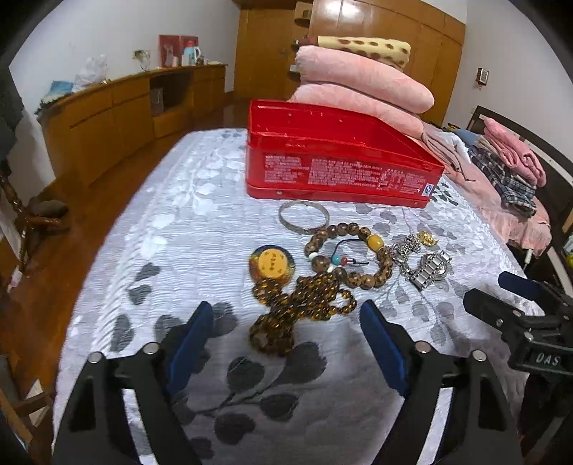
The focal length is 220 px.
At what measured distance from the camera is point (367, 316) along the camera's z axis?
0.100 meters

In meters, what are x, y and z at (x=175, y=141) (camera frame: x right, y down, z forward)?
(-0.889, -0.815, 1.454)

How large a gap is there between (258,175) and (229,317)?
0.433 ft

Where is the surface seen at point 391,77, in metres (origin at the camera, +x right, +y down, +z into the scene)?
(0.445, -0.704, 0.651)

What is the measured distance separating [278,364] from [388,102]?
105.5cm

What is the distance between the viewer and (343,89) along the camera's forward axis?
74.9 centimetres

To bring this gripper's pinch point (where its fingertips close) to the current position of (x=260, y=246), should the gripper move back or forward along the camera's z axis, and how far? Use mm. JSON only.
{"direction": "forward", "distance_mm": 43}

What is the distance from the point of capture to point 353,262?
0.543 ft

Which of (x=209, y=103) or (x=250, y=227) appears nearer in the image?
(x=250, y=227)

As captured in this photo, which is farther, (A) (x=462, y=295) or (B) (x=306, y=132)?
(B) (x=306, y=132)

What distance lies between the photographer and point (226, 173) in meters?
0.250

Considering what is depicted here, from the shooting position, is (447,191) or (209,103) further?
(209,103)

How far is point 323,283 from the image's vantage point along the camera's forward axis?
14.3cm

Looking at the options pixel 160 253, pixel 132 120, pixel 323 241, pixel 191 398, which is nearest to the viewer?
pixel 191 398

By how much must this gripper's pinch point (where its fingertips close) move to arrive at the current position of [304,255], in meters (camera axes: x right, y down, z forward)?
(0.014, -0.025, 0.043)

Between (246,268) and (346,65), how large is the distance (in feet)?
3.097

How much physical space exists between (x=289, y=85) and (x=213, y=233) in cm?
379.4

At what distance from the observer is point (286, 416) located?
0.089 metres

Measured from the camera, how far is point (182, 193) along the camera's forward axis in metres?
0.211

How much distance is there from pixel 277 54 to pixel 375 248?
3902 millimetres

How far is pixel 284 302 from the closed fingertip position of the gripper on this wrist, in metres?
0.001

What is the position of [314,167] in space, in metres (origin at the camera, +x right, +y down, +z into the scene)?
(0.026, -0.073, 0.200)

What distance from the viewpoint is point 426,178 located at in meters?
0.222

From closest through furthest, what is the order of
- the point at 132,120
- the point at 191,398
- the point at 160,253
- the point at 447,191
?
the point at 191,398 → the point at 160,253 → the point at 447,191 → the point at 132,120

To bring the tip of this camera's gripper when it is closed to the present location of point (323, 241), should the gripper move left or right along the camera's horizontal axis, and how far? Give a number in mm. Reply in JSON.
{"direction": "right", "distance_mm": 31}

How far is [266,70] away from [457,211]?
3.854 metres

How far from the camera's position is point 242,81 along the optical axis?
3013mm
